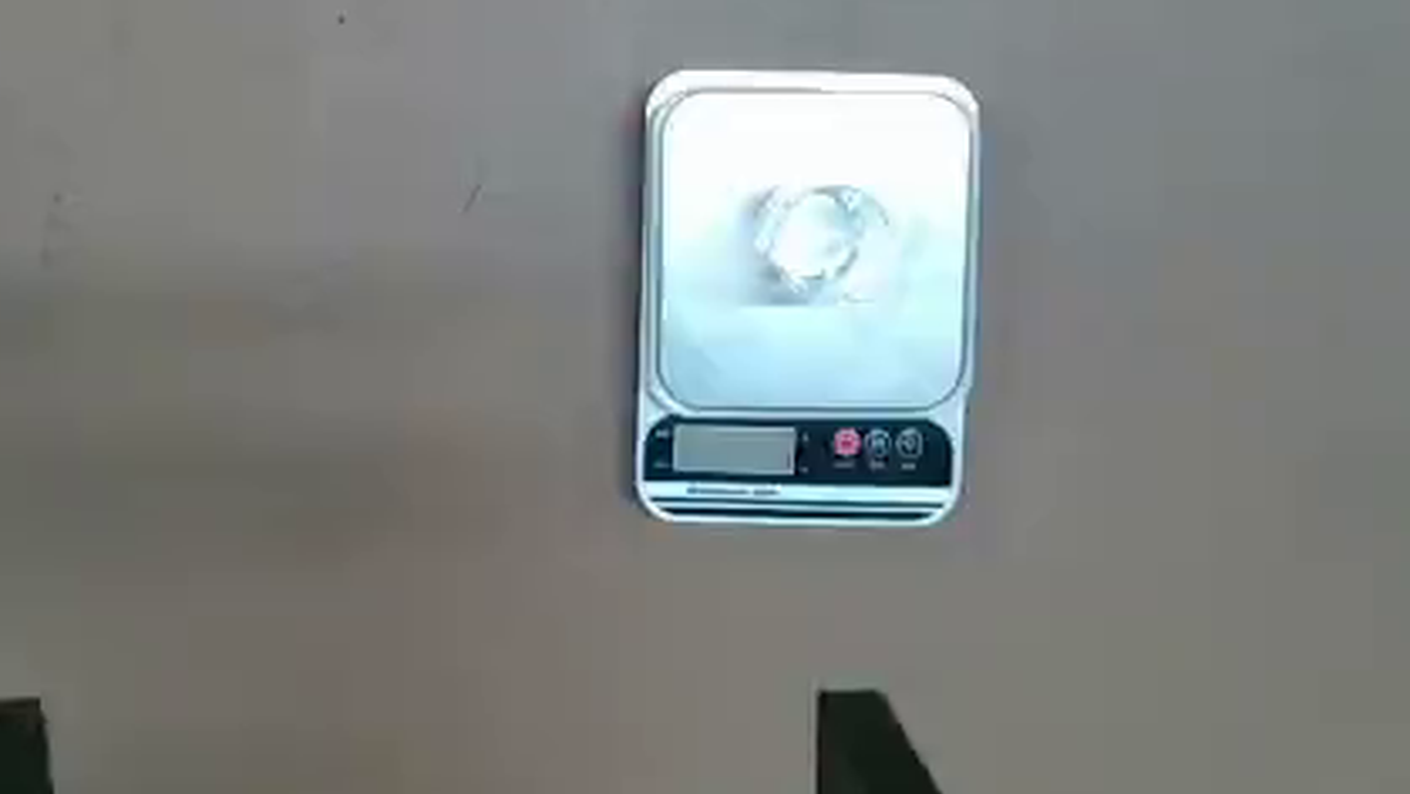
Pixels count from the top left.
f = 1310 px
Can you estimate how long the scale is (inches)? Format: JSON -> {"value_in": 7.9}
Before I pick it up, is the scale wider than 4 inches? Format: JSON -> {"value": true}
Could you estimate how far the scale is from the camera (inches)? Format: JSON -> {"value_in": 22.3}
